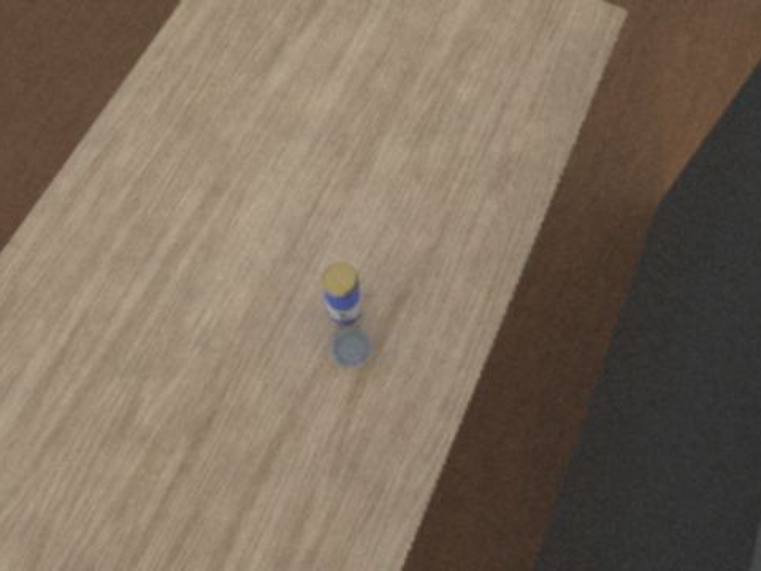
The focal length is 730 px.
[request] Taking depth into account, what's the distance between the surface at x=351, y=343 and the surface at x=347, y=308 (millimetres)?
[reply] 80
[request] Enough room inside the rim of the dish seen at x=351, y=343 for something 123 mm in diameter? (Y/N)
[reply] N.
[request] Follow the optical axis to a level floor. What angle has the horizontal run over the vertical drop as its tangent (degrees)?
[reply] 22
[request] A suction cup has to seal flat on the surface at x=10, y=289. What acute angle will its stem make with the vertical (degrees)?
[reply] 0
